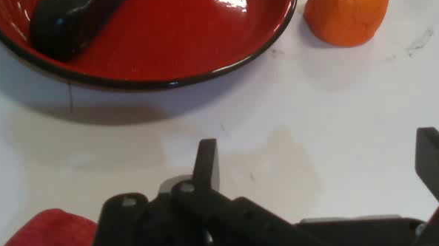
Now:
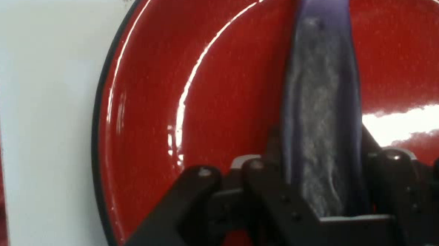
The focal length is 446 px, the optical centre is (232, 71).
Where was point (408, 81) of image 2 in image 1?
out of view
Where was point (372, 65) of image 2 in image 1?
out of view
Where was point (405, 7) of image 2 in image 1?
out of view
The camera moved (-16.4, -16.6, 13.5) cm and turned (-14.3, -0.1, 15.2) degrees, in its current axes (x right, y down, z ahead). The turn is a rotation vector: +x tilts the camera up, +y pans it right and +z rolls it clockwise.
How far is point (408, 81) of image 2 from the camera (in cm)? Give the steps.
Match in image 1: out of view, so can't triangulate
Depth by eye ≈ 23.2 cm
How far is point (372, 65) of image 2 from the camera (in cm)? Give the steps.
Match in image 1: out of view, so can't triangulate
Depth by eye ≈ 23.5 cm
